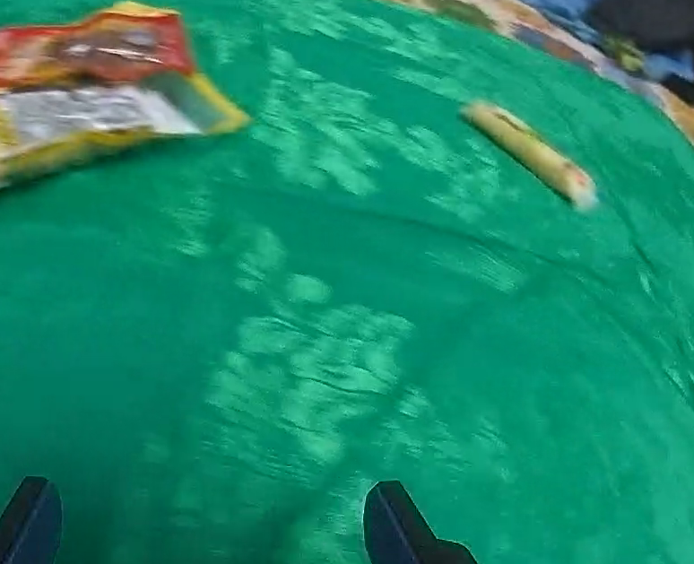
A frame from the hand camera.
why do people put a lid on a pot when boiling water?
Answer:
A lid keeps the heat in so the water boils faster.
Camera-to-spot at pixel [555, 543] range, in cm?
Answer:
about 17.2 centimetres
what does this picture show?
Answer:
A slightly blurry view of a patterned green cloth with a shiny red and yellow packet on the left and a thin tan stick-shaped item on the upper right.
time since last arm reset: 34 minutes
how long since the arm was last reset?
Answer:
The arm was last reset 34 minutes ago.
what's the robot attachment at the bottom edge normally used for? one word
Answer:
Grasping
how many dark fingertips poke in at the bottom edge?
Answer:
There are two dark fingertips.
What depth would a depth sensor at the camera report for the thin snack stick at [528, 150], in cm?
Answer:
about 33.4 centimetres
